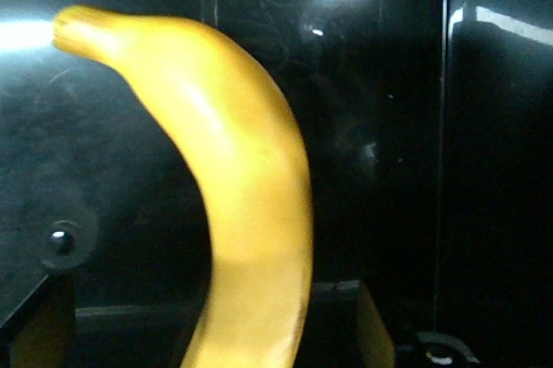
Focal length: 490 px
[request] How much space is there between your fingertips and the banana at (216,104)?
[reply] 7.3 centimeters
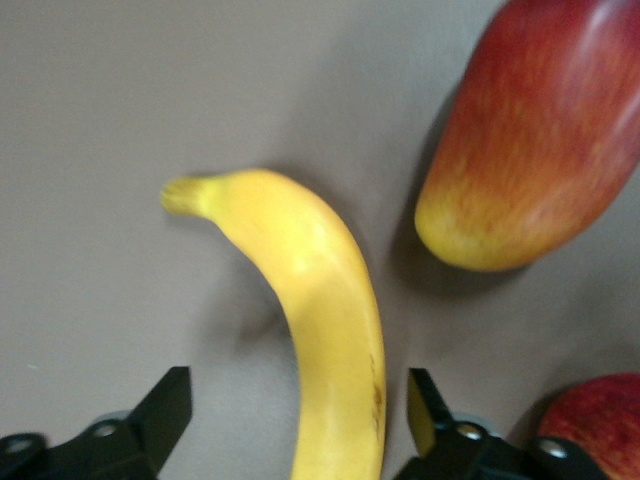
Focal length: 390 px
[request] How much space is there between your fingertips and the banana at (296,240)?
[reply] 6.5 centimeters
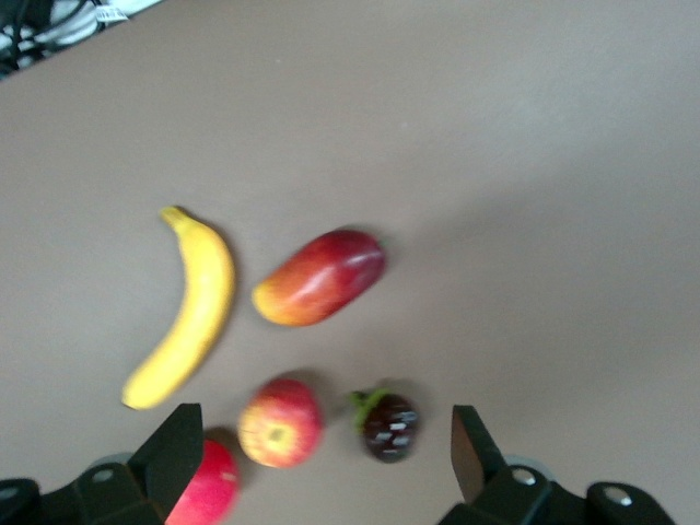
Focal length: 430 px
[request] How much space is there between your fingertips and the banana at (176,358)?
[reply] 26.6 centimeters
